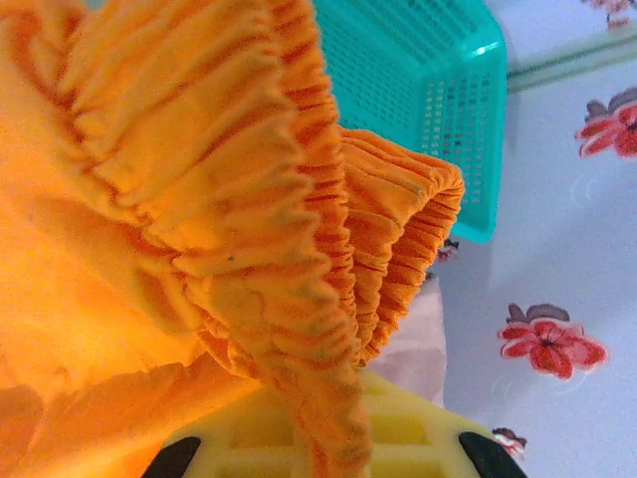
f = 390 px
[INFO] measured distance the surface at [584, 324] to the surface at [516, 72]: 14 in
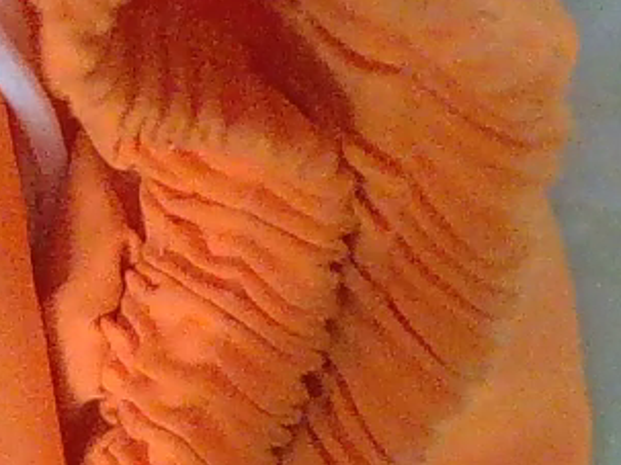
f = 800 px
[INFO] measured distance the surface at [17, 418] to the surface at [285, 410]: 2 in
